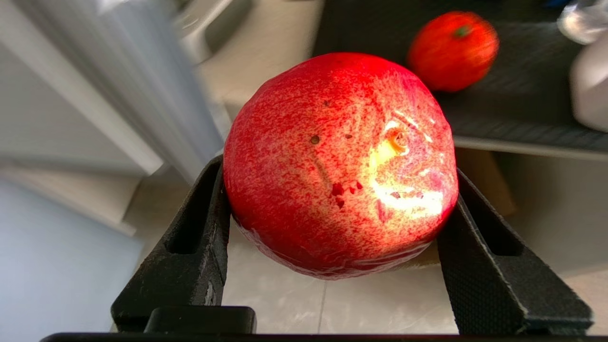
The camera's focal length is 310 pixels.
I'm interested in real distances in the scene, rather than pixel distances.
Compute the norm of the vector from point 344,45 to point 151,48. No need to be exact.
23 cm.
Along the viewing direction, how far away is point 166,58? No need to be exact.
26 cm.
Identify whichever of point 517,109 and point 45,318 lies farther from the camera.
Point 45,318.
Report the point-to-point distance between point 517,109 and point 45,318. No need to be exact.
111 cm.
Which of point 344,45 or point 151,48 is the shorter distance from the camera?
Point 151,48.
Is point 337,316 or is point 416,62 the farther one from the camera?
Point 337,316.
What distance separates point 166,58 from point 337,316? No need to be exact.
99 cm.
